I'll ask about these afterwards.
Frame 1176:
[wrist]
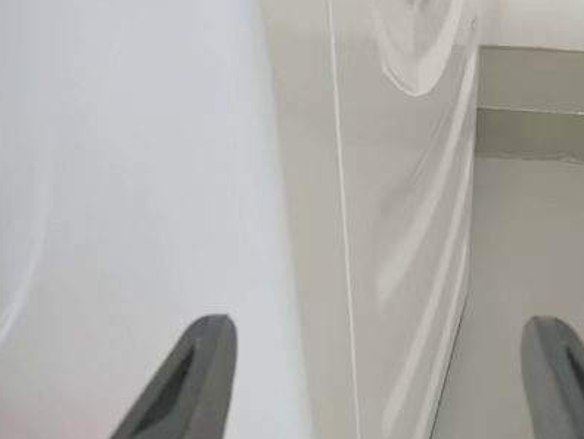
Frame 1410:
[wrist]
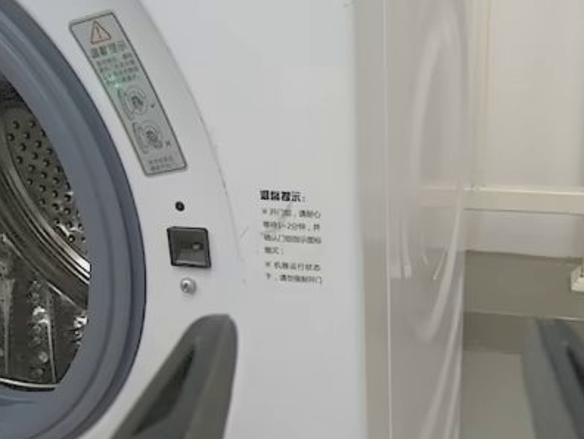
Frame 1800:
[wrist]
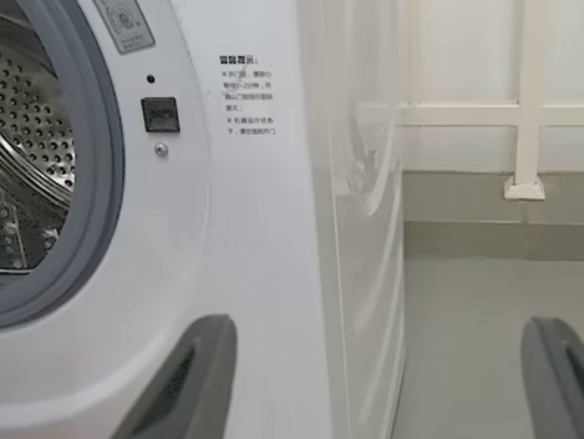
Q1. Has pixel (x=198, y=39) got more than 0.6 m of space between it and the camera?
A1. No.

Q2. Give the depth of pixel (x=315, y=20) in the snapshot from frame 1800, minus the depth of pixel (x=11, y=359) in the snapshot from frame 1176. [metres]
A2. 0.135 m.

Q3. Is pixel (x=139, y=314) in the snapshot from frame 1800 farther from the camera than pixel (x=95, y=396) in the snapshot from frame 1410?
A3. Yes.

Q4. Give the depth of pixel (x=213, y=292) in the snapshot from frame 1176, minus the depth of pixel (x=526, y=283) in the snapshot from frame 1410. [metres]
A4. -1.001 m.

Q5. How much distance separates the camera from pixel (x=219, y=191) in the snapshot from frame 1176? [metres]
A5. About 0.217 m.

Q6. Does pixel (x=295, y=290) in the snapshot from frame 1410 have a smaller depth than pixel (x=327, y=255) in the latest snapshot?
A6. Yes.

